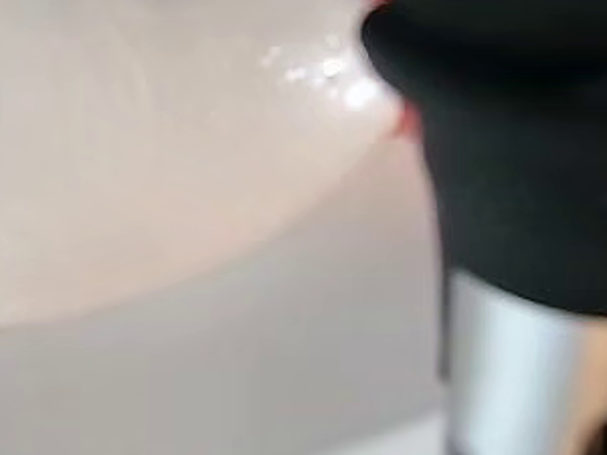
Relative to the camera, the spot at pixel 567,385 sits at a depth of 7 centimeters.
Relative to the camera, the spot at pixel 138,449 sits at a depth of 12 centimeters.
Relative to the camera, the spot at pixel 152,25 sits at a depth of 11 centimeters.
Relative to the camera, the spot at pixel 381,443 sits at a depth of 12 centimeters.
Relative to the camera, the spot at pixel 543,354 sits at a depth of 7 centimeters.
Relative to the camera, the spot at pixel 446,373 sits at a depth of 9 centimeters.
